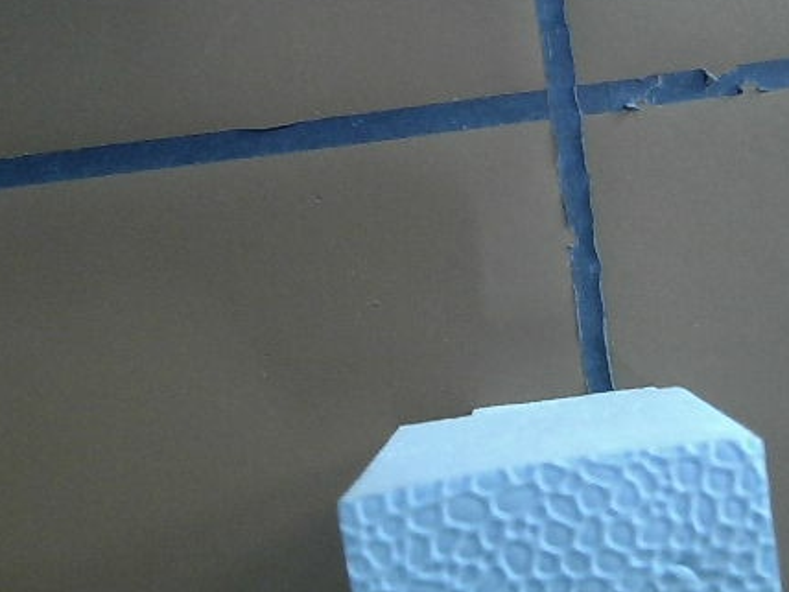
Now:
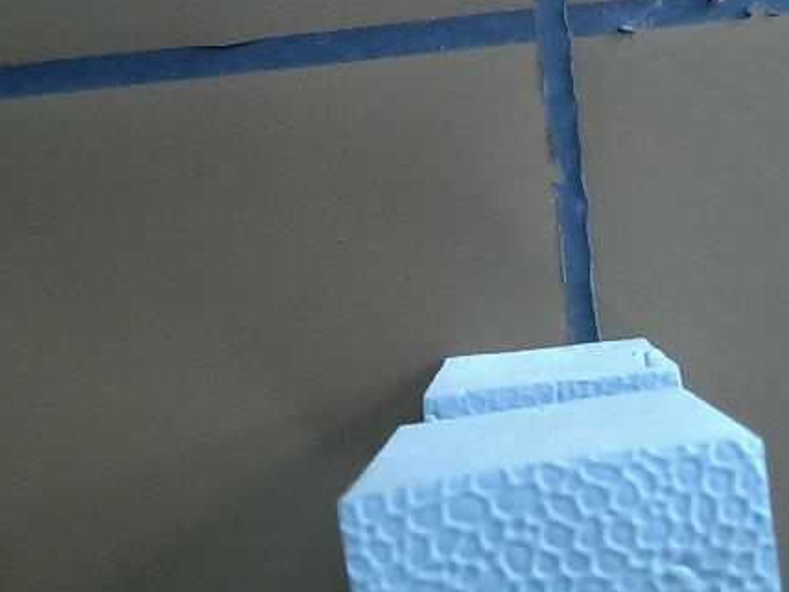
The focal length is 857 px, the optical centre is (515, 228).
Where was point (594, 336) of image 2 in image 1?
[609, 386]
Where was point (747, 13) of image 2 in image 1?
[739, 90]
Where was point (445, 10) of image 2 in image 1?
[466, 92]
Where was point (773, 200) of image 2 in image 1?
[768, 257]
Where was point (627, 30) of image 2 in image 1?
[632, 107]
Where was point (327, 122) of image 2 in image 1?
[361, 196]
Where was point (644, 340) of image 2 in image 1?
[654, 388]
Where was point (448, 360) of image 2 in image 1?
[476, 411]
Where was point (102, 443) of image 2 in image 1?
[157, 495]
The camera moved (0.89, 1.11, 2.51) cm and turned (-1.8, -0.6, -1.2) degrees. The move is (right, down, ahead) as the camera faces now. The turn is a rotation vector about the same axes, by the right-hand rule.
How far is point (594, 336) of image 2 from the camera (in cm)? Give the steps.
In image 1: (609, 386)
Lens distortion: small
With the camera's turn undone = (609, 386) rotated by (1.8, 0.6, 1.2) degrees = (615, 360)
Shift in y = 360 - 336 = 24 px
Pixels from centre = 360 - 228 = 132 px
Depth = (focal length * move down - pixels from centre * move ahead) / shift = (857 * 1.11 - 132 * 2.51) / 24 = (951.27 - 331.32) / 24 = 619.95 / 24 = 25.8 cm
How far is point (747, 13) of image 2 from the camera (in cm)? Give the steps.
In image 1: (739, 90)
Lens distortion: small
With the camera's turn undone = (739, 90) rotated by (1.8, 0.6, 1.2) degrees = (753, 67)
Shift in y = 67 - 13 = 54 px
Pixels from centre = 67 - 228 = -161 px
Depth = (focal length * move down - pixels from centre * move ahead) / shift = (857 * 1.11 - (-161) * 2.51) / 54 = (951.27 - (-404.11)) / 54 = 1355.38 / 54 = 25.1 cm
